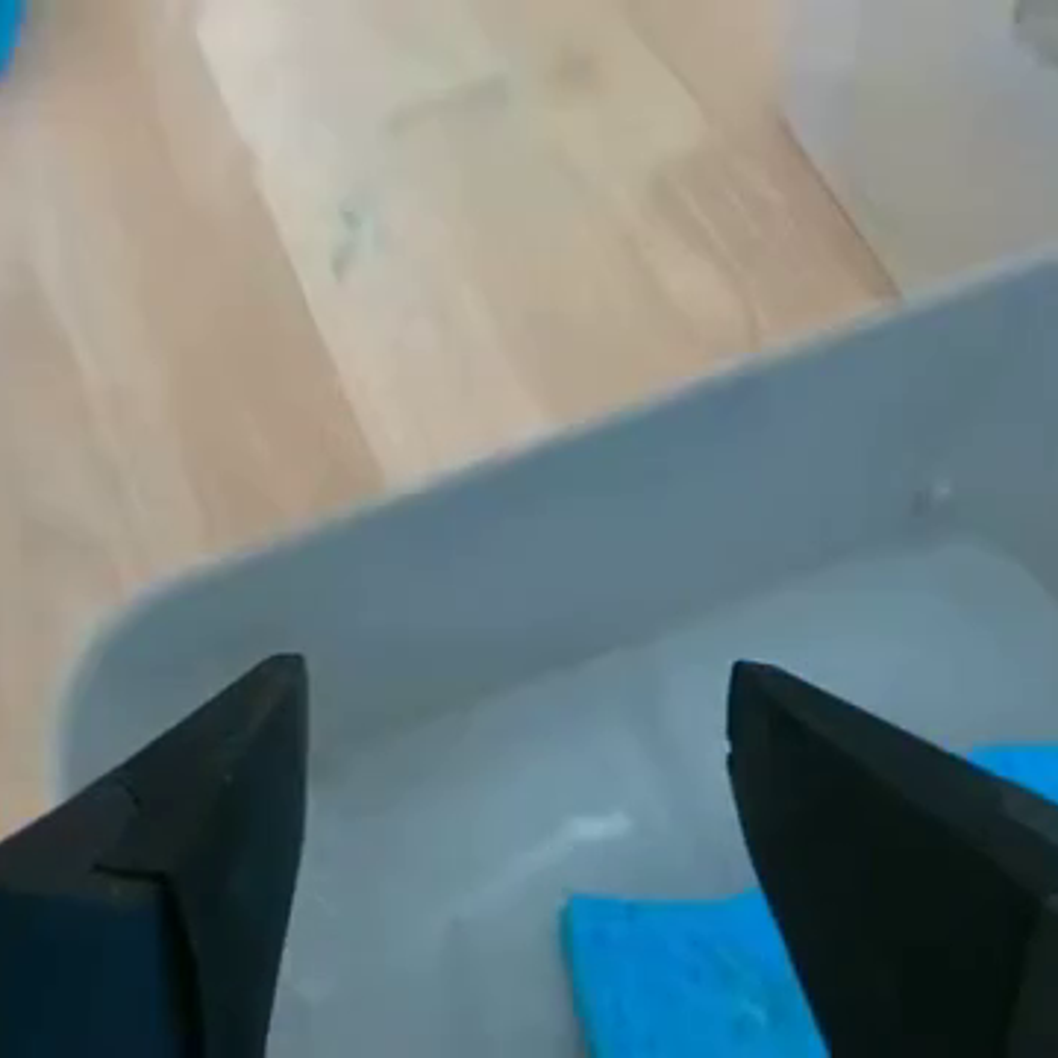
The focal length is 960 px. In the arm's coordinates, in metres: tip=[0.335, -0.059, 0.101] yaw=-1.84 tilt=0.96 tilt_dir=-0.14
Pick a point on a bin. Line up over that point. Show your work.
Bin: at (668, 559)
Going straight down, the gripper lands at: (571, 884)
Error right in the image ≈ 0.024 m
Error up in the image ≈ 0.056 m
Image right, in the arm's axes = (cos(yaw), sin(yaw)) = (cos(-1.84), sin(-1.84)) = (-0.266, -0.964)
Image up, in the arm's axes = (-sin(yaw), cos(yaw)) = (0.964, -0.266)
Move = error right × image right + error up × image up = 0.024 × (-0.266, -0.964) + 0.056 × (0.964, -0.266) = (0.048, -0.038) m
New position = tip + move = (0.335, -0.059) + (0.048, -0.038) = (0.383, -0.097) m
Distance to move = √(0.048² + (-0.038)²) = 0.061 m
Already lined up (within 0.02 m)? 0.061 ≥ 0.02, so no
